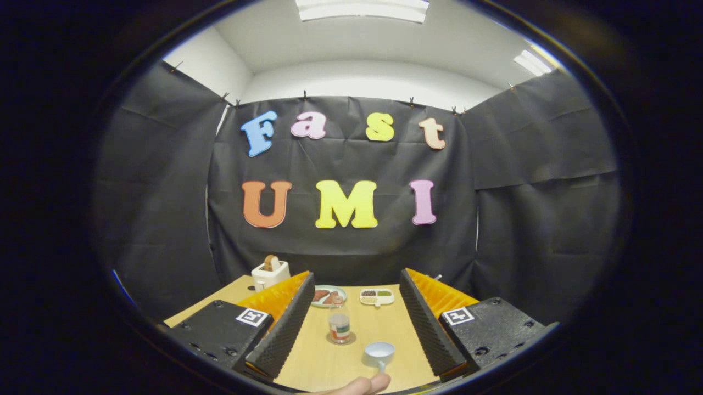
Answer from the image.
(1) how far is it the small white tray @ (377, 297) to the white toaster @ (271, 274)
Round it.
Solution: 0.49 m.
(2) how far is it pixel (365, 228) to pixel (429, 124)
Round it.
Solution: 0.95 m.
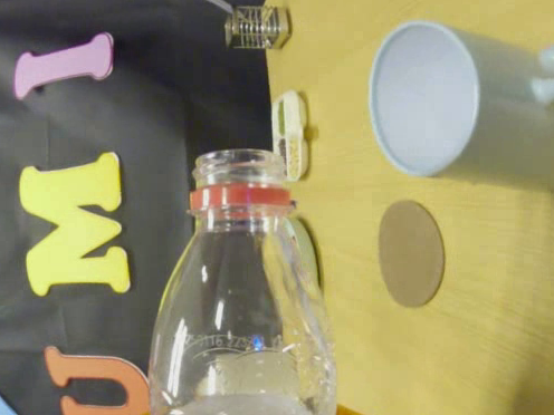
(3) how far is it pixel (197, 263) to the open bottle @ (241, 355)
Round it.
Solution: 0.03 m.
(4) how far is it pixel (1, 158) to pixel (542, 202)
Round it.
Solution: 1.05 m.
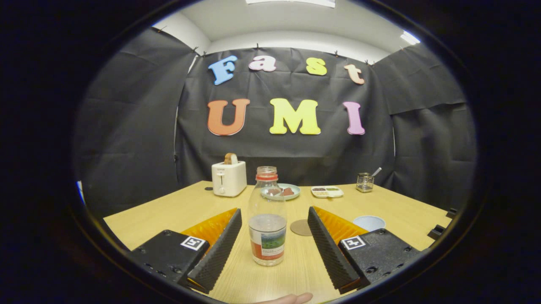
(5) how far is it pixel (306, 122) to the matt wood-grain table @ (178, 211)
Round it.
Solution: 0.91 m.
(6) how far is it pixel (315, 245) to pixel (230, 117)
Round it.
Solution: 0.94 m.
